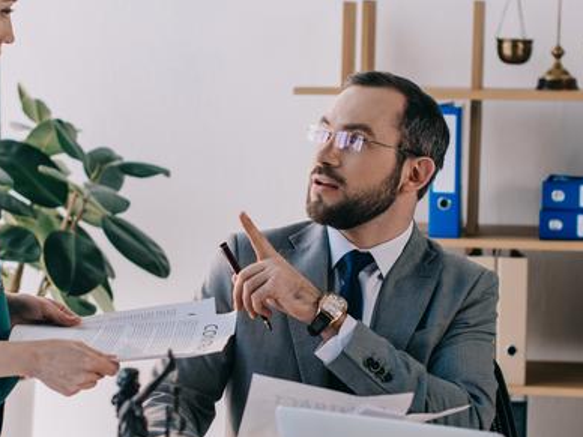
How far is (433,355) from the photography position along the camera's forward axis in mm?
2181

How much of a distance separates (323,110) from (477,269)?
157cm

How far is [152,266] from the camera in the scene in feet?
11.1

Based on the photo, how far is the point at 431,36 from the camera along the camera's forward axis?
12.2ft

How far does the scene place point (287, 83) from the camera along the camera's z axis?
3.81m

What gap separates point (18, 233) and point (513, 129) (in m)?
1.43

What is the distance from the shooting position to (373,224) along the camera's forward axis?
2.28m

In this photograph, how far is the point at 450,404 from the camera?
2040 millimetres

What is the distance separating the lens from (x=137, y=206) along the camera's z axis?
3873 mm

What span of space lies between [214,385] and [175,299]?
67.1 inches

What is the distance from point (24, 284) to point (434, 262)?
79.9 inches

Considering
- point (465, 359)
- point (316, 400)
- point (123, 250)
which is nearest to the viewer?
point (316, 400)

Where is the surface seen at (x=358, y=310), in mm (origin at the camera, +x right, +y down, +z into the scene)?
(115, 158, 2224)

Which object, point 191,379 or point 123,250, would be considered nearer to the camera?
point 191,379

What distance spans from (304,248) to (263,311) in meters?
0.29

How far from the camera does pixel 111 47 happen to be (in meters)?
3.87

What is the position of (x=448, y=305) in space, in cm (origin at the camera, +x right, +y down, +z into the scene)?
(27, 15, 219)

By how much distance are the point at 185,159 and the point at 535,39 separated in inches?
42.4

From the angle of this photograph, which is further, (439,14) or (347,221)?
(439,14)

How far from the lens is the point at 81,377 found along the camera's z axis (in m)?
1.74

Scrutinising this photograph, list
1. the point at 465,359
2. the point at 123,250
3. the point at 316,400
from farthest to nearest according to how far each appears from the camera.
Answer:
the point at 123,250 → the point at 465,359 → the point at 316,400

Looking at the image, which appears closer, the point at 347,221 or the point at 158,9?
the point at 347,221

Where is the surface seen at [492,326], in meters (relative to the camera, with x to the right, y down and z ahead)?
(0.35, 0.19, 2.22)
